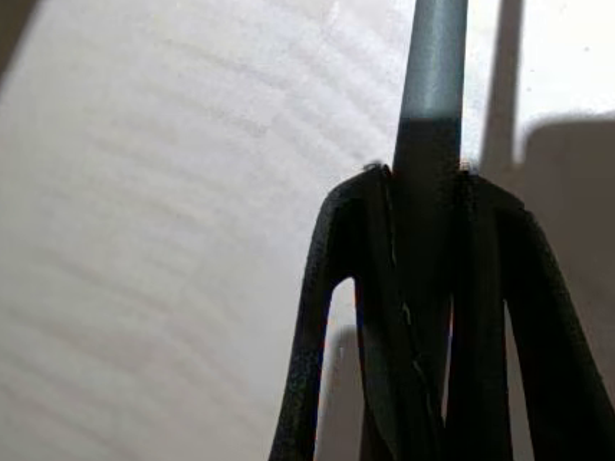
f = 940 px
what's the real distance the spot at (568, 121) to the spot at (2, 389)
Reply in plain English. Straight-line distance, the spot at (568, 121) to the spot at (2, 389): 178 mm.
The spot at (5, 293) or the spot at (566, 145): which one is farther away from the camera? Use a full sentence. Of the two, the spot at (5, 293) and the spot at (566, 145), the farther is the spot at (5, 293).
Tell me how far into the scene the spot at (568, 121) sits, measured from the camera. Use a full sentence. The range from the camera to the spot at (568, 121) is 231 mm.
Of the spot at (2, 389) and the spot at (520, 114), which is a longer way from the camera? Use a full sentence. Between the spot at (2, 389) and the spot at (520, 114), the more distant from the lens is the spot at (2, 389).
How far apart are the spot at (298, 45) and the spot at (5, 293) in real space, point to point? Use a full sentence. In the real scene, the spot at (298, 45) and the spot at (5, 293) are separated by 113 mm, point to point.
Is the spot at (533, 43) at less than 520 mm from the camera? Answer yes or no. Yes
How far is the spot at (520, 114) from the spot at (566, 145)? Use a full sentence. The vector from the spot at (520, 114) to the spot at (566, 145) has a length of 14 mm.
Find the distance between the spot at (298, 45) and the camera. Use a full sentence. The distance between the lens and the spot at (298, 45) is 247 mm.
